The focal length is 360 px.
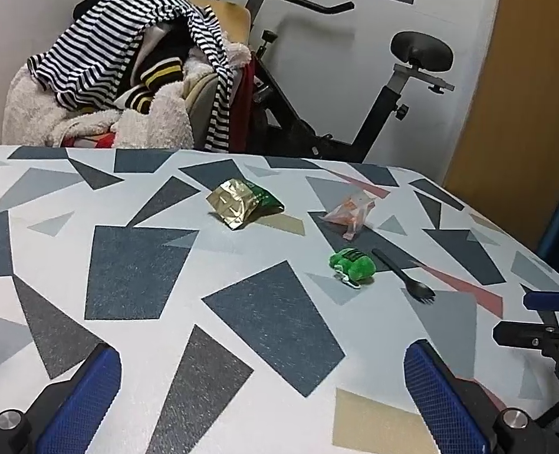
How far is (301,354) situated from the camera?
0.276 m

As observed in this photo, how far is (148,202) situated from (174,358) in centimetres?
24.6

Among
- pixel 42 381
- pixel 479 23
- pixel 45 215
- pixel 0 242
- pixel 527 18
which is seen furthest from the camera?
pixel 479 23

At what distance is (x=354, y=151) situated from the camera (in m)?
1.169

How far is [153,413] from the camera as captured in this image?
20.3 cm

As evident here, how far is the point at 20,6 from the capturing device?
0.690 meters

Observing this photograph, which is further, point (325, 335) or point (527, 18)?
point (527, 18)

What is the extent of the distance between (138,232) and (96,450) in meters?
0.247

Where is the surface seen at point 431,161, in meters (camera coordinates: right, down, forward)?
(0.595, -0.258, 1.315)

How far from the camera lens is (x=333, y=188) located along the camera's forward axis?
59.7 cm

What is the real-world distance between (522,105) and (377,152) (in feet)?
2.519

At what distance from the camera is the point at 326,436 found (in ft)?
0.702

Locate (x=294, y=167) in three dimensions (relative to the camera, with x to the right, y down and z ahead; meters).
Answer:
(0.027, -0.106, 0.644)

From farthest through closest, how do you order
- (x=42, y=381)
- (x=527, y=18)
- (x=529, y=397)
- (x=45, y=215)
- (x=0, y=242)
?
(x=527, y=18) > (x=45, y=215) > (x=0, y=242) > (x=529, y=397) > (x=42, y=381)

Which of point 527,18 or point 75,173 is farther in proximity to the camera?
point 527,18

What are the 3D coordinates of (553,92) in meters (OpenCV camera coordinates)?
(0.611, -0.302, 0.592)

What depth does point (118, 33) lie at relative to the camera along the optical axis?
0.736 m

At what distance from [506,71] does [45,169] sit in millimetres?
906

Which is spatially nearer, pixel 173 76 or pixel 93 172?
pixel 93 172

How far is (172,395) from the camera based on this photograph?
0.219 meters

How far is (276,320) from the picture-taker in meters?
0.305

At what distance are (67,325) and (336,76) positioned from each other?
1358 mm

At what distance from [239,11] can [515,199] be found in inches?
37.38
